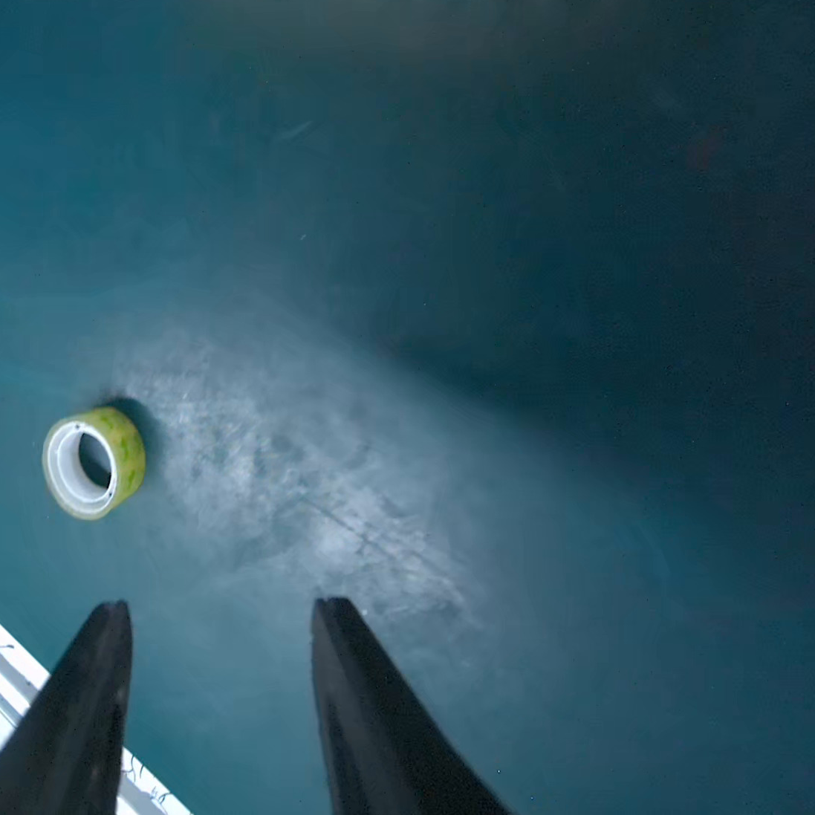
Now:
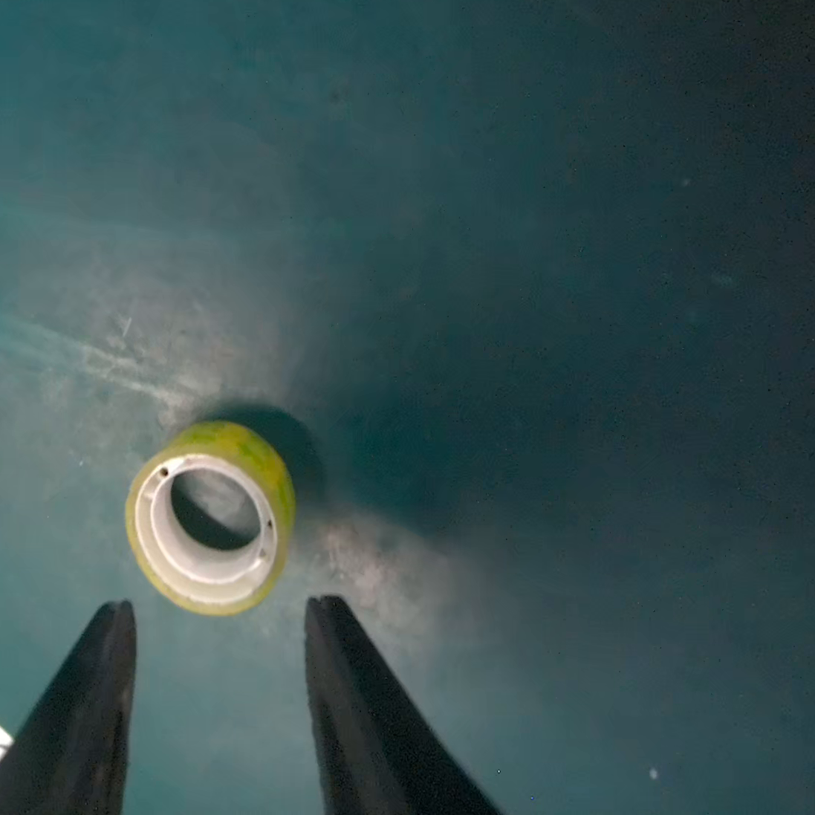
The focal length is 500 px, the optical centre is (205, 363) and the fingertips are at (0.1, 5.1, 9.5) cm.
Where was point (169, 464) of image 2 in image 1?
[64, 428]
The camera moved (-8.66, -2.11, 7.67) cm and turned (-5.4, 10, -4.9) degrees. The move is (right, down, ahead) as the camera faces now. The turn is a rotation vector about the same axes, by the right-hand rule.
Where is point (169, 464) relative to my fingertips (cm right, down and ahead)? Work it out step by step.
In image 1: (64, 428)
Lens distortion: small
With the camera's turn undone = (64, 428) rotated by (5.4, -10, 4.9) degrees = (-38, 366)
Shift in x = -38 - 169 = -207 px
Pixels from centre = -38 - 205 = -243 px
Depth = (focal length * move right - pixels from centre * move ahead) / shift = (500 * (-8.66) - (-243) * 7.67) / (-207) = (-4330 - (-1863.81)) / (-207) = -2466.19 / (-207) = 11.9 cm
Right of the camera: about -0.9 cm
Down from the camera: about 2.2 cm
From the fingertips = (right, down, depth) - fingertips = (-0.9, 2.2, 11.9) - (0.1, 5.1, 9.5) = (-1.0, -2.9, 2.4) cm
Between the fingers? no
